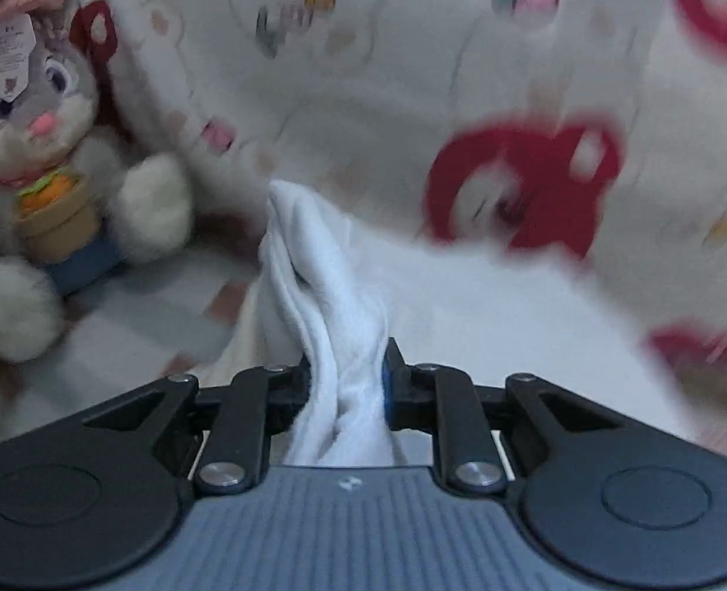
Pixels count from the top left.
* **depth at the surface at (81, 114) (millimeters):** 387
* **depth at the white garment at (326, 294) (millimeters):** 135
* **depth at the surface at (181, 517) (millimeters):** 55
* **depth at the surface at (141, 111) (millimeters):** 455
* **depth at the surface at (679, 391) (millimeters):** 548
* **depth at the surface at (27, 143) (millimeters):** 324
